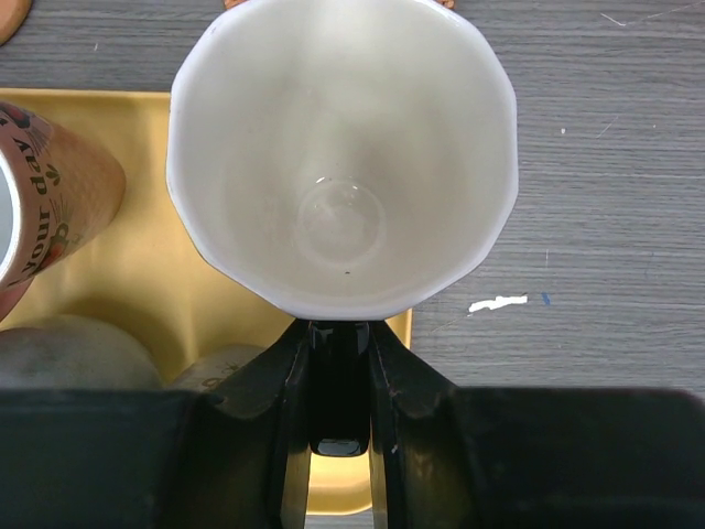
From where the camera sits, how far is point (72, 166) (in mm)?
157

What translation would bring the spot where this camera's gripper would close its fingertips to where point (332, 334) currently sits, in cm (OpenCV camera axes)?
(-0.2, -0.1, -3.8)

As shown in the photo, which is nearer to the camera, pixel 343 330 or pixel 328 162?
pixel 343 330

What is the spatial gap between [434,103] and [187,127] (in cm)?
6.1

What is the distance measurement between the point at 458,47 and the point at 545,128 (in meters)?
0.134

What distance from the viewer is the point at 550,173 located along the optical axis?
0.216 meters

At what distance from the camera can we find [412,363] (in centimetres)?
9.6

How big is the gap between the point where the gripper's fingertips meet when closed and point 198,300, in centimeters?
10.7

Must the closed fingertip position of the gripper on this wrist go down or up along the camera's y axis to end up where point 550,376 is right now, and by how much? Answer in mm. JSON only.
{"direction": "down", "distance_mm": 42}

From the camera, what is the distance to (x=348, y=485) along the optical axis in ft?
0.812

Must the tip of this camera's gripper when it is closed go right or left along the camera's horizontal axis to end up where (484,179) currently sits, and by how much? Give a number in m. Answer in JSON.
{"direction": "right", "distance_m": 0.035}

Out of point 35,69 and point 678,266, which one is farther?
point 678,266

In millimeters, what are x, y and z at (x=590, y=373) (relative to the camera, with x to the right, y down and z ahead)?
(136, 58, 239)

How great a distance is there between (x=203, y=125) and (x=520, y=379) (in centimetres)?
21.1

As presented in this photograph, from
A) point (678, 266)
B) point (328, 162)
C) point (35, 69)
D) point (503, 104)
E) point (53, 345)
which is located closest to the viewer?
point (503, 104)

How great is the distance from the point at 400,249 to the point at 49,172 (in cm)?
11.7

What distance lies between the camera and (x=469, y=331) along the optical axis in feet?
0.763

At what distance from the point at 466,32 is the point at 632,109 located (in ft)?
0.529

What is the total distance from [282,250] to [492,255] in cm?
13.2

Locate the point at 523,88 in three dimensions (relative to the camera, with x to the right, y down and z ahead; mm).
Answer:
(85, -87, 207)

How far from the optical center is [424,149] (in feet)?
0.390

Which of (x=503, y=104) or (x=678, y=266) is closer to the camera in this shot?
(x=503, y=104)

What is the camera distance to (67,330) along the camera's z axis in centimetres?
18.3

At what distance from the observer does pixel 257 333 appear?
23.0 centimetres

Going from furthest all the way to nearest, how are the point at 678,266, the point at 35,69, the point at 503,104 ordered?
the point at 678,266 → the point at 35,69 → the point at 503,104

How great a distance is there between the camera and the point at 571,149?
213 millimetres

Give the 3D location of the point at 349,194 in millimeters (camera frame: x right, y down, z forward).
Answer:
(1, -24, 140)
